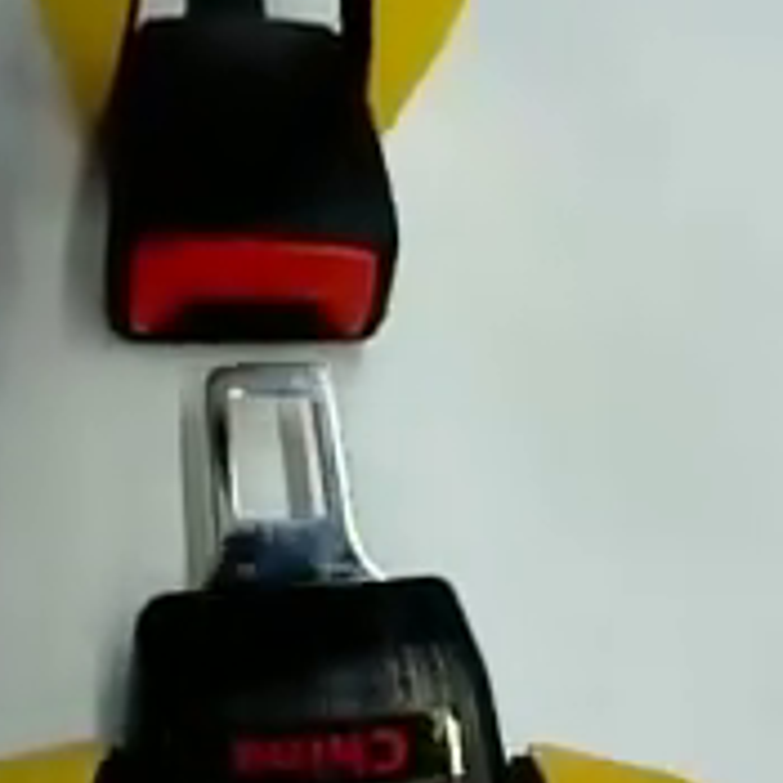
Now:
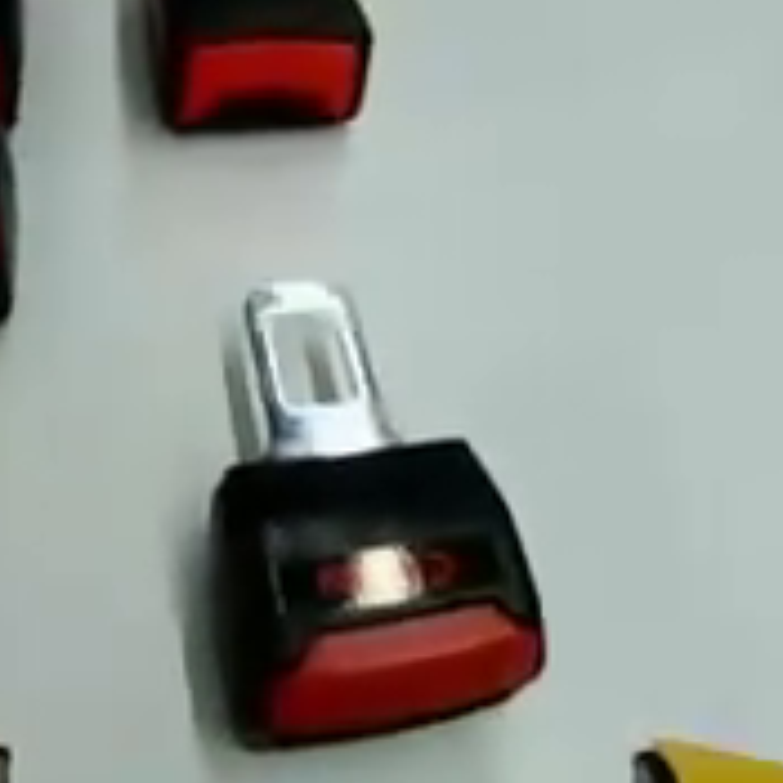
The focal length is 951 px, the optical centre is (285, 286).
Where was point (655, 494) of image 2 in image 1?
out of view
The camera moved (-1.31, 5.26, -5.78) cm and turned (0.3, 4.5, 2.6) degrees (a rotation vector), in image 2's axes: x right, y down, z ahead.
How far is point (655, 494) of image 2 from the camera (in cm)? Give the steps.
Match in image 1: out of view, so can't triangulate
Estimated depth: about 19.5 cm
